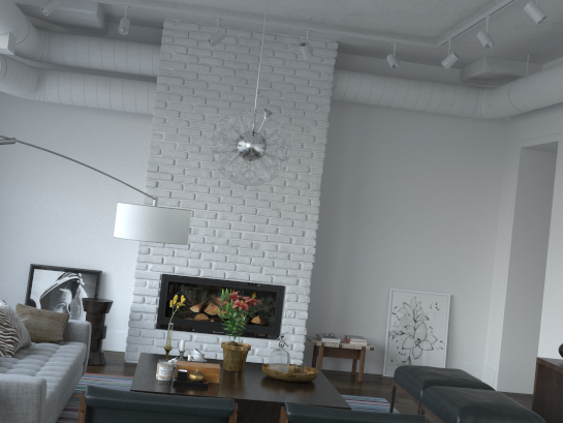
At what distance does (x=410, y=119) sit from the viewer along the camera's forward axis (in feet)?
31.0

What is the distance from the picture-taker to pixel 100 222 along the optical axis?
9.10 m

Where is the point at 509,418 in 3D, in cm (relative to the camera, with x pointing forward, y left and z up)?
(559, -139, -126)

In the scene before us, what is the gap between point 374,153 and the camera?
30.8ft

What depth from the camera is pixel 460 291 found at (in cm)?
950

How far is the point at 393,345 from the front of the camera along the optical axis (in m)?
9.35

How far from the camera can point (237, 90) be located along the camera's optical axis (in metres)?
8.64

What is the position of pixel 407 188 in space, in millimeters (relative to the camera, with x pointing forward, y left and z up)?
(9431, -1303, 236)

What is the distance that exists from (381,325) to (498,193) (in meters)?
1.84

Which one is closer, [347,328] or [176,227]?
[176,227]

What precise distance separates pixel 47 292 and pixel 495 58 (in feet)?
16.0

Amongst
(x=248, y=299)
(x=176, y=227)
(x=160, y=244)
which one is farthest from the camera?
(x=160, y=244)

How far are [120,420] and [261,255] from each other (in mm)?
4812

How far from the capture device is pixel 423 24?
7628 mm

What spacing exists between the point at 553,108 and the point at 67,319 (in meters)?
4.71

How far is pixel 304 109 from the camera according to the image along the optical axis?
8.72 metres

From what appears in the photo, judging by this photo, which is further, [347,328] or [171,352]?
[347,328]

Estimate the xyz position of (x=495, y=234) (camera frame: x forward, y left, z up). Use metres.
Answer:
(9.54, -2.24, -0.24)

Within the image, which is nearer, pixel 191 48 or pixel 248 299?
pixel 248 299

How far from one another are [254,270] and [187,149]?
130 centimetres

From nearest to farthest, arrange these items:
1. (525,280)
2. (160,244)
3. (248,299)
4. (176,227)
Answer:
(176,227), (248,299), (160,244), (525,280)

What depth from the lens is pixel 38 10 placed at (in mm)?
8224

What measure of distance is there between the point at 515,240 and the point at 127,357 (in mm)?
3959
